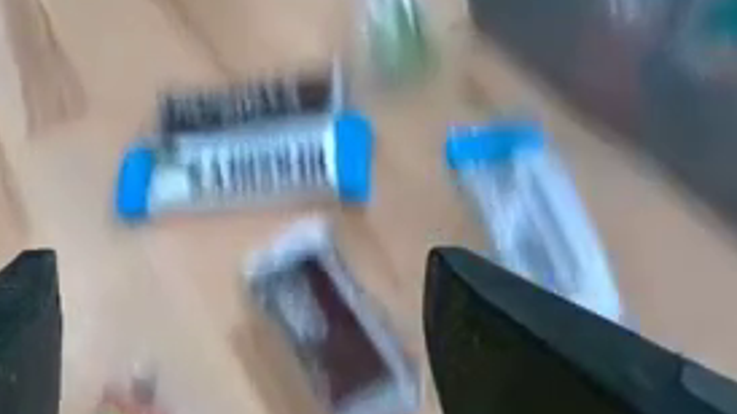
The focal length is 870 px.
**Question:** Order the spot at pixel (x=628, y=393) and the dark mini bar at (x=329, y=323) by distance to the camera: which is closest?
A) the spot at pixel (x=628, y=393)
B) the dark mini bar at (x=329, y=323)
**Answer:** A)

**Question:** Tell me how far it is between the dark mini bar at (x=329, y=323) and the spot at pixel (x=628, y=393).
A) 10 cm
B) 20 cm
**Answer:** B)

**Question:** depth of the spot at pixel (x=388, y=240)
A) 31 cm
B) 50 cm
C) 132 cm
D) 81 cm
**Answer:** A)

